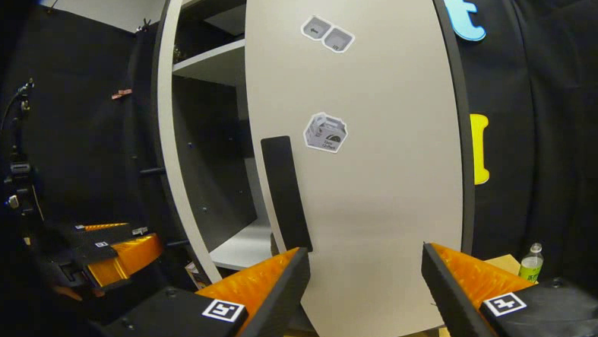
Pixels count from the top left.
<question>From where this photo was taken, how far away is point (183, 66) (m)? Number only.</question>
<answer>0.396</answer>
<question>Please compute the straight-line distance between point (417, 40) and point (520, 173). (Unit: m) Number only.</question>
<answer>0.965</answer>
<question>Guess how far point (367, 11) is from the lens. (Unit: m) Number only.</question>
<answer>0.244</answer>
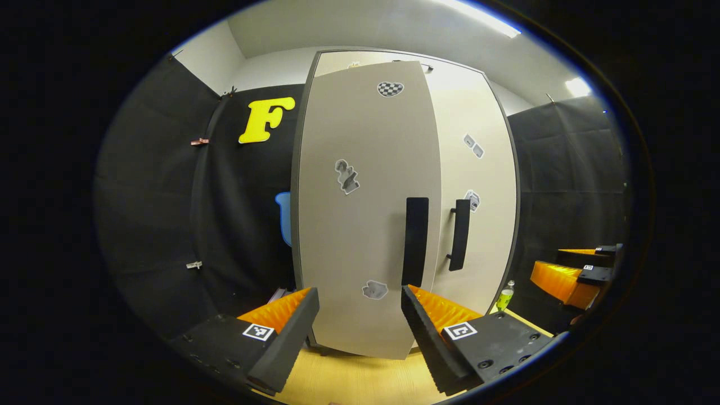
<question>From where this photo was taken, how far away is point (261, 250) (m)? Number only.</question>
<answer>0.784</answer>
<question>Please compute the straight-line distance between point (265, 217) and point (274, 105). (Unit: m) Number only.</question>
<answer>0.696</answer>
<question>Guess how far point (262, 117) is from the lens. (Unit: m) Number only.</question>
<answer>0.756</answer>
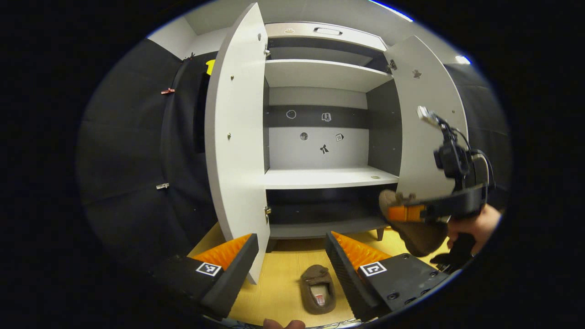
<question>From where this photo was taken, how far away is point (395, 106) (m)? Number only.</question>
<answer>0.400</answer>
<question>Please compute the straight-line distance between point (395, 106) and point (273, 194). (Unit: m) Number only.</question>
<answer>0.677</answer>
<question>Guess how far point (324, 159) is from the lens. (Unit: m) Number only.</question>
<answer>0.678</answer>
